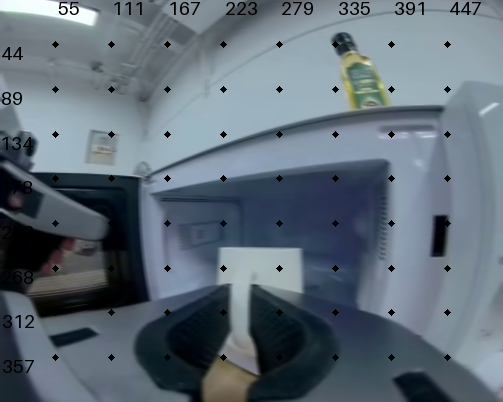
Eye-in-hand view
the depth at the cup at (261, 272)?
11.6 cm.

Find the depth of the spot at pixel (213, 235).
37.1 cm.

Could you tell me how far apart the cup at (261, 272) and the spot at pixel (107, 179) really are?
23.3 cm.

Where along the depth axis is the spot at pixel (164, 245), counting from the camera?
23.0 cm.

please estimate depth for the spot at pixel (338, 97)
66.4 cm.

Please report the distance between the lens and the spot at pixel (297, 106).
79.8 cm.

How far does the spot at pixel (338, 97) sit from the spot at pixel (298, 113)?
23.0 cm.

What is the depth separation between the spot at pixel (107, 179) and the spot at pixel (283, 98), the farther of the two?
67.6 cm.

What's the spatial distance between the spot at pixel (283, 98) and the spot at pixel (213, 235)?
90.1 cm.

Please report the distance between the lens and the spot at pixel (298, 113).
79.6 cm.

